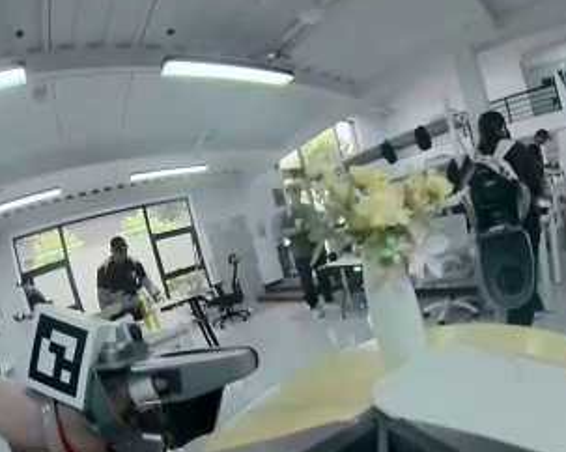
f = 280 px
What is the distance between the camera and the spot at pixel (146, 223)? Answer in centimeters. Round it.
529 cm
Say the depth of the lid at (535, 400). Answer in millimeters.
133 mm
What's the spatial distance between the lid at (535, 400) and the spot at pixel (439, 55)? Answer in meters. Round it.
3.74 m
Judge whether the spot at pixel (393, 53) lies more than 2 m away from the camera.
yes
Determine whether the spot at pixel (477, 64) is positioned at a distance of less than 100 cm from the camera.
no
